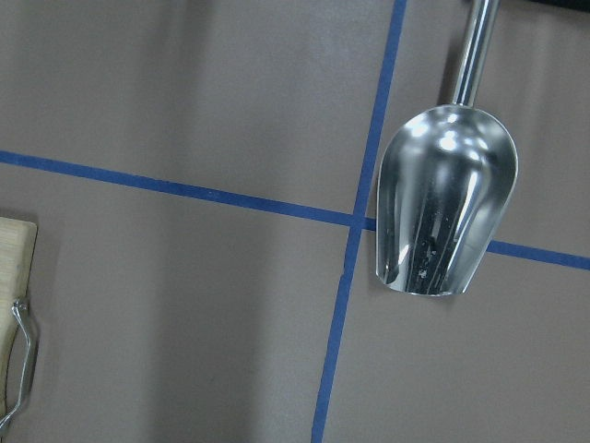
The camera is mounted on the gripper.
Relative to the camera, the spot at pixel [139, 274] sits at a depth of 13.9in.
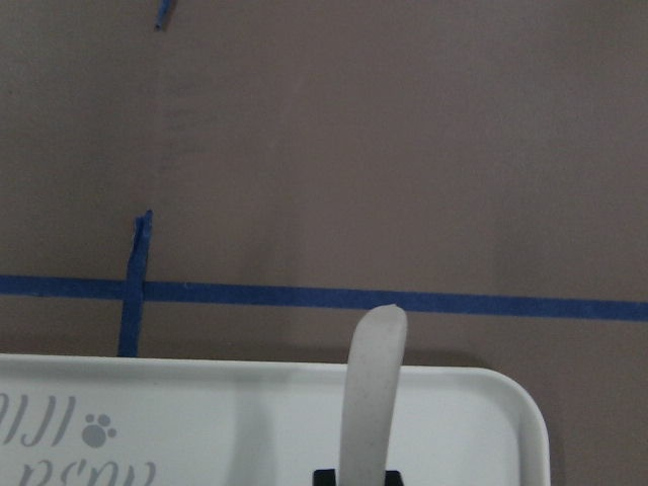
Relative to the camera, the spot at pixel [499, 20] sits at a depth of 10.8in.
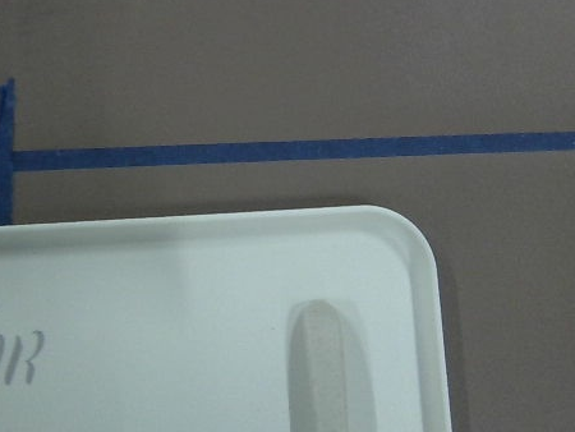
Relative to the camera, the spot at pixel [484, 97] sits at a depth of 12.2in.
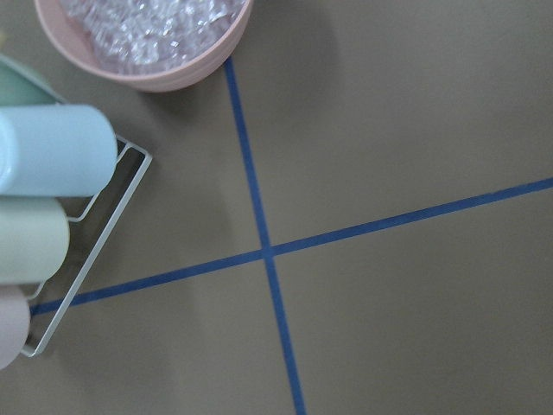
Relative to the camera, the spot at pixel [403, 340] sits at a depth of 15.5in.
